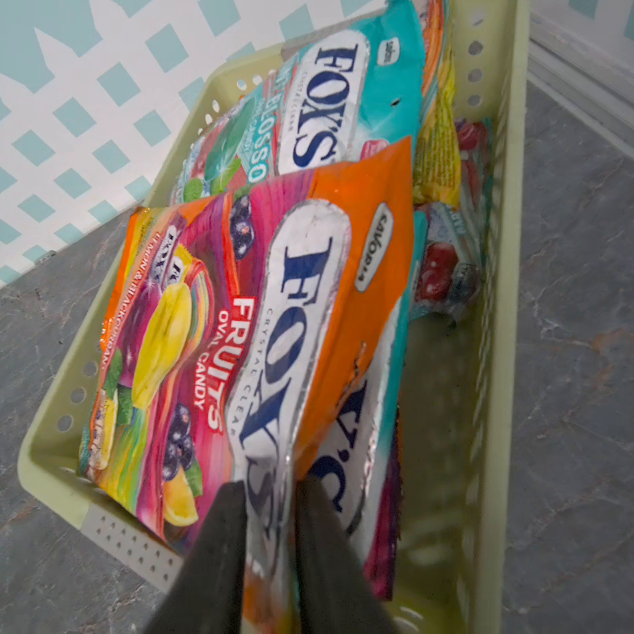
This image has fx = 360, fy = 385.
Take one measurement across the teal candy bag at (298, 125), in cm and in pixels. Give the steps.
True span ≈ 14.8 cm
Edge pixels: (172, 195), (425, 57)
Apparent span = sqrt((425 - 172)^2 + (195 - 57)^2) = 288 px
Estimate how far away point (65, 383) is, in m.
0.20
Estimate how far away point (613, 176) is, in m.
0.20
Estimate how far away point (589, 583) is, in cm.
13.7
